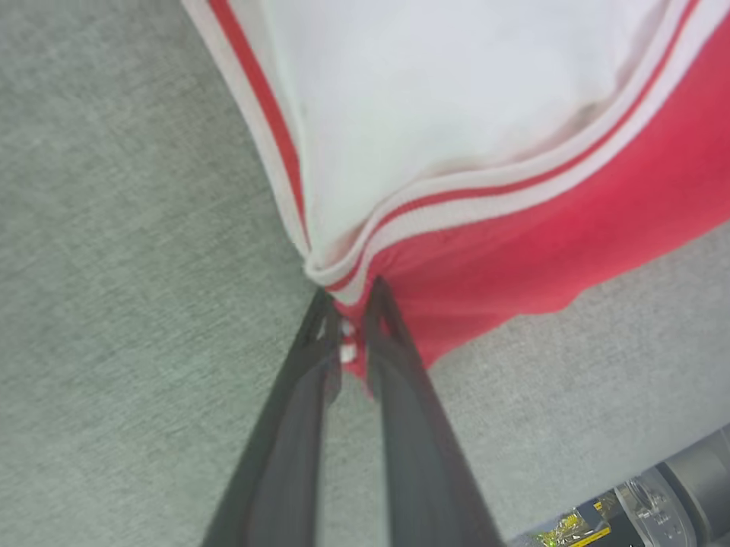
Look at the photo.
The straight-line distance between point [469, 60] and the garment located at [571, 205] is 4.6 cm.
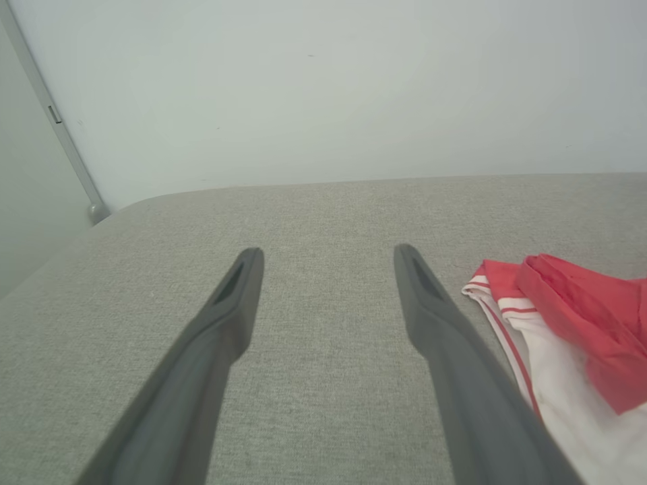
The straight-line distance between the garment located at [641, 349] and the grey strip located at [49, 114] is 95.0 cm.
